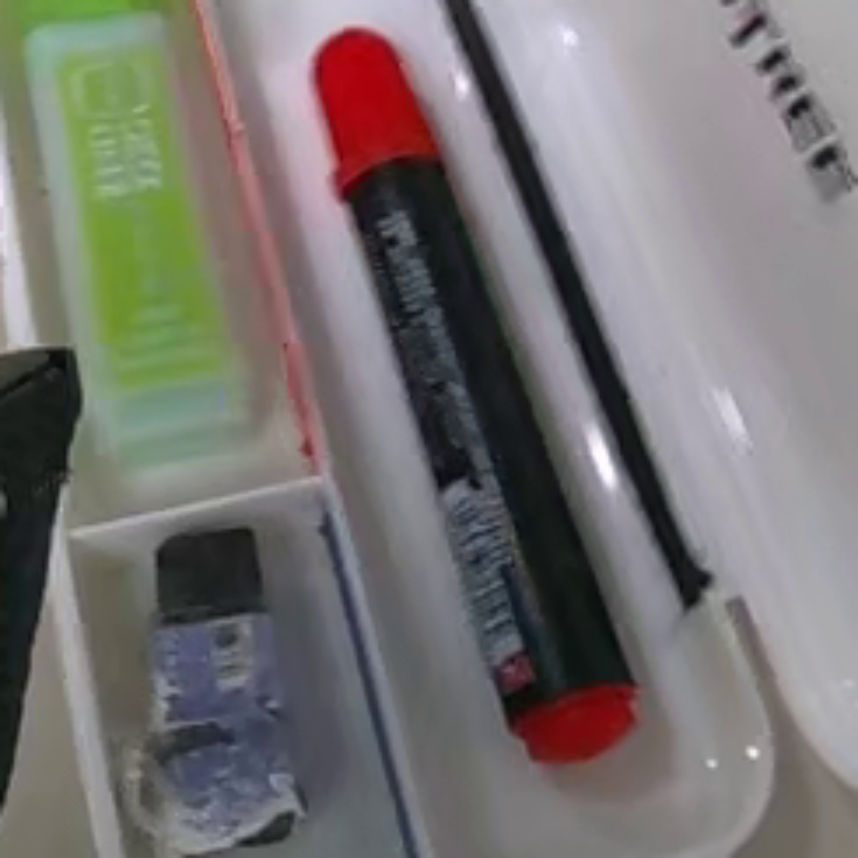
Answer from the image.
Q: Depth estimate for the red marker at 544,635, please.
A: approx. 18.1 cm
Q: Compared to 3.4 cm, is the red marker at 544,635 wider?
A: no
